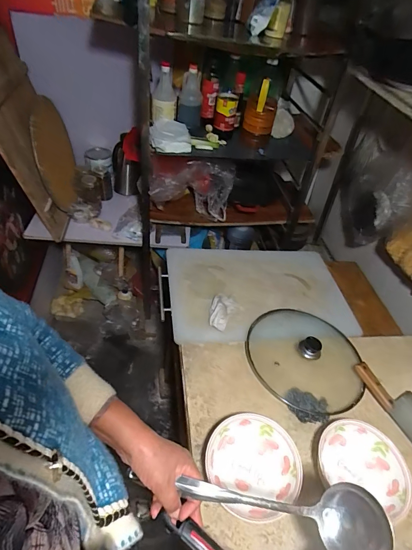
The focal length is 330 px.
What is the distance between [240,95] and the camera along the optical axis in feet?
3.949

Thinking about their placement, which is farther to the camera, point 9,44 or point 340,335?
point 9,44

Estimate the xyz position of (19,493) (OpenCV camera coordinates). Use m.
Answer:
(-0.123, 0.143, 0.219)

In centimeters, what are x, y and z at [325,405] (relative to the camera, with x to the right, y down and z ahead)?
(26.2, 28.8, 73.3)

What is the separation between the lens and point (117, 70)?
4.351 ft

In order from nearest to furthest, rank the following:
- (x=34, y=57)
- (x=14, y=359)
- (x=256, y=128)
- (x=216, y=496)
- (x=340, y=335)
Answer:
(x=14, y=359)
(x=216, y=496)
(x=340, y=335)
(x=256, y=128)
(x=34, y=57)

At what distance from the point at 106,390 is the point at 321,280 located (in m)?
0.776

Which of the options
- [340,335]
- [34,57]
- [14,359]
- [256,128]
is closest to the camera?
[14,359]

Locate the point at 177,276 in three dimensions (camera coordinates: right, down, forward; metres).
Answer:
(-0.083, 0.003, 0.961)

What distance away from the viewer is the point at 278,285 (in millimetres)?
1011

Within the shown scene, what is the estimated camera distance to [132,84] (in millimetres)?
1331

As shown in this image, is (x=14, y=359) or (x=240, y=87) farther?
(x=240, y=87)

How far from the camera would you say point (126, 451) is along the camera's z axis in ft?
1.422

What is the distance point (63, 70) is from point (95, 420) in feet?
5.021

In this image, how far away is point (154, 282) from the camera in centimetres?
160.2

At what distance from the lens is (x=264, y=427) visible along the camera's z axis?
0.666 m

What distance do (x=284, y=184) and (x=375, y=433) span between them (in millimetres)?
1258

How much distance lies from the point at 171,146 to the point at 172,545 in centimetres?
134.5

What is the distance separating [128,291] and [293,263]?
884mm

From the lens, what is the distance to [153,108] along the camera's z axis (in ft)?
3.802

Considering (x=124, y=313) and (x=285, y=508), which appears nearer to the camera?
(x=285, y=508)

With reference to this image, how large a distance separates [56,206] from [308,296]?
1.058 metres

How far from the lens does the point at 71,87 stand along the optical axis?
147.3 centimetres
